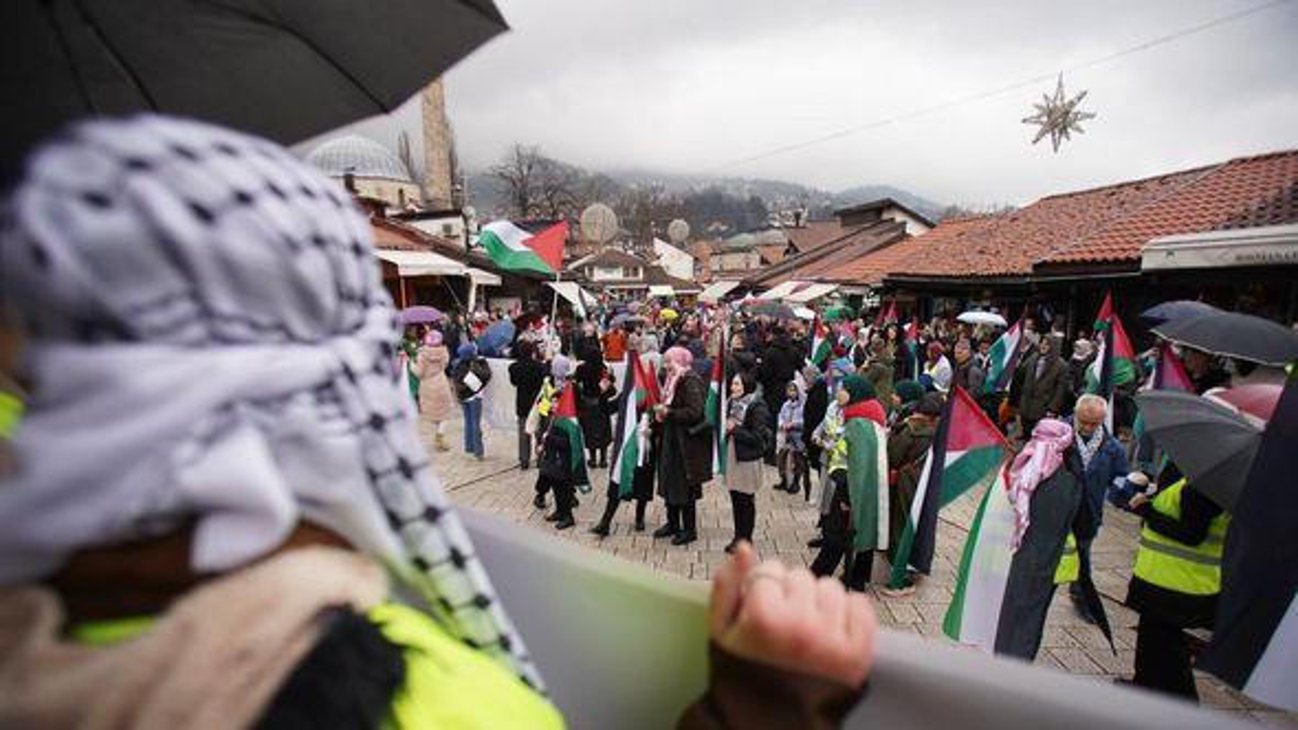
* **the black umbrella at column 1202, row 440 depth from viewpoint:** 456 cm
